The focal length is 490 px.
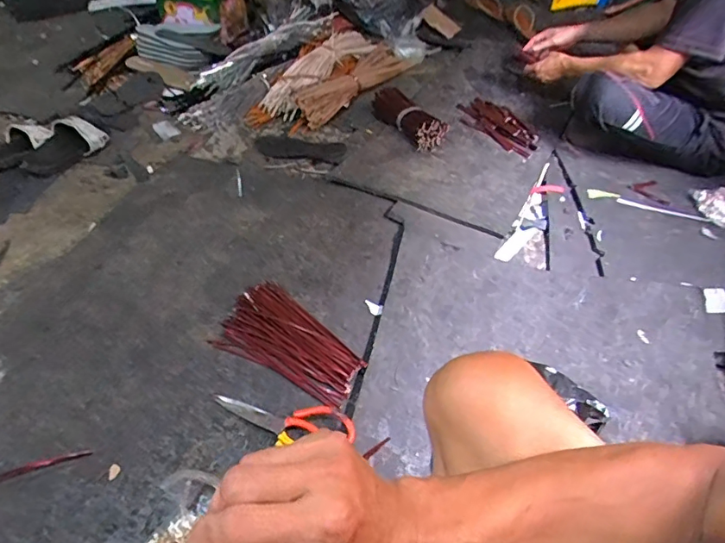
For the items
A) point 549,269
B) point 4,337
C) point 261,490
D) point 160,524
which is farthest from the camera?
point 549,269

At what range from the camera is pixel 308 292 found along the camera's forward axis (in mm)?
944

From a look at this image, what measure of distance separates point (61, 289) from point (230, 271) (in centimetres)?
31.3

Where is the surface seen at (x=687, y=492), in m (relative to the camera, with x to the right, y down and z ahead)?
(0.213, 0.145, 0.320)

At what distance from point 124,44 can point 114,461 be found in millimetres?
1473

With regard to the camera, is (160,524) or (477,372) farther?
(160,524)

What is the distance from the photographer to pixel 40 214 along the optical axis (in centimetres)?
110.5

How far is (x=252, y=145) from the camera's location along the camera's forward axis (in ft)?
4.348

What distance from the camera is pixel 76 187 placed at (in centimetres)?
116.7

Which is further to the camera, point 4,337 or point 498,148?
point 498,148

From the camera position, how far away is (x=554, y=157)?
1256 millimetres

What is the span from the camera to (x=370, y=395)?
80.9cm

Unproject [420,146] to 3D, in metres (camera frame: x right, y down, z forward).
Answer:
(0.152, -0.326, 1.274)

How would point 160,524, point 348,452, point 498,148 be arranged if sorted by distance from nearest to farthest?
point 348,452 < point 160,524 < point 498,148

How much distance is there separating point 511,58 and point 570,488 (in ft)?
5.111

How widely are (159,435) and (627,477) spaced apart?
66.8 centimetres

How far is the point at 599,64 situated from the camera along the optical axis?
1197 millimetres

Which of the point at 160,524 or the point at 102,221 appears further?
the point at 102,221

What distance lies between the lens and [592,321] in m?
0.925

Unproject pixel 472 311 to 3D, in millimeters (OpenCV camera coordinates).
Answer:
(213, 78, 945)

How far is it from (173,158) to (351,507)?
48.12 inches

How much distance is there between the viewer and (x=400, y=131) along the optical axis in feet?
4.289

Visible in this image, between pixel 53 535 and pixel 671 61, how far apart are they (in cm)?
140.0
